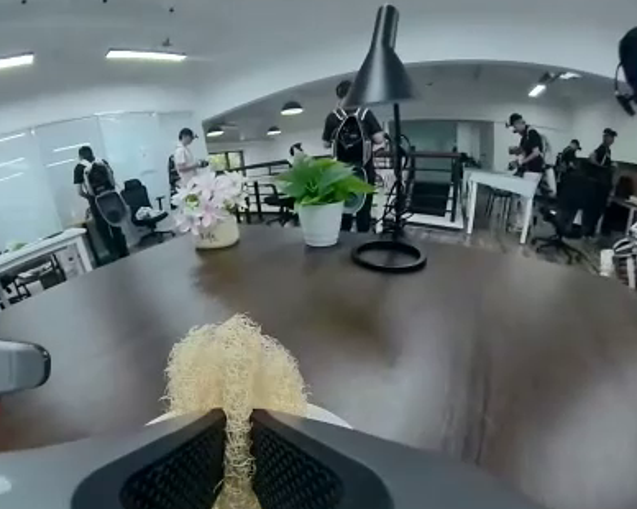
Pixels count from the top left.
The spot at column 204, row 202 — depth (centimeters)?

About 51.2 centimeters.

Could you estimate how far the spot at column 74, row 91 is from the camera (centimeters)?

About 223.0 centimeters.

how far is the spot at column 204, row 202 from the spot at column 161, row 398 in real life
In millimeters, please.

About 438 millimeters.

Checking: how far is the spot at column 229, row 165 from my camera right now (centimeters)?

About 468.9 centimeters.

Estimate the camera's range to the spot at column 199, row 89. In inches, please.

About 156.4 inches.

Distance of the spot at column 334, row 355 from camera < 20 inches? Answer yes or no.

Yes.

